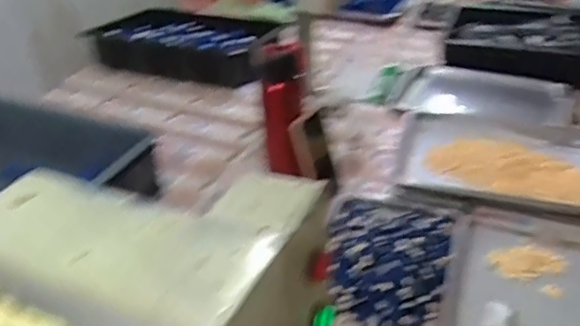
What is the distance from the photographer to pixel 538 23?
4.521 ft

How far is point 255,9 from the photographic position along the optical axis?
5.946ft

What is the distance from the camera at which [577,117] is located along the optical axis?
1.188 m

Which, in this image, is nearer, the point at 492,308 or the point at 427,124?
the point at 492,308

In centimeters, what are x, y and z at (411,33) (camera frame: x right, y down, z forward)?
(34.1, -36.4, 155.6)

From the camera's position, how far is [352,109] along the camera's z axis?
113.8 centimetres

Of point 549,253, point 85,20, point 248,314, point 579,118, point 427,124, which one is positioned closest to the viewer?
point 248,314

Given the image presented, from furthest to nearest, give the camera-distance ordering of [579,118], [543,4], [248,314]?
1. [543,4]
2. [579,118]
3. [248,314]

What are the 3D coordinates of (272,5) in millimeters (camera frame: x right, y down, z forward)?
(-55, -500, 1762)

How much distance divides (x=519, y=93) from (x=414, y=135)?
1.069 ft

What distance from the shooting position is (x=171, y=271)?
16.91 inches

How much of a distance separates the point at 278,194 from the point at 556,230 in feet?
1.765

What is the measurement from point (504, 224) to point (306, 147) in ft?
1.080

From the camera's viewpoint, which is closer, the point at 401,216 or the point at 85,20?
the point at 401,216

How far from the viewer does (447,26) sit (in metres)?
1.567

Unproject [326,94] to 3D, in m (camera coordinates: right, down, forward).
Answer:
(0.076, -0.141, 1.149)

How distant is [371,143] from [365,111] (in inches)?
4.18

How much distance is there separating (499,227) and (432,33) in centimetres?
80.3

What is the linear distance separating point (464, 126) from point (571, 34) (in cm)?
48.1

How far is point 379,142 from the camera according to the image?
1.061 meters

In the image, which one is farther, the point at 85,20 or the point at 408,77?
the point at 85,20

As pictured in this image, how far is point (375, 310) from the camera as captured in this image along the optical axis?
2.378ft

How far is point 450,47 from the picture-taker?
125.1cm
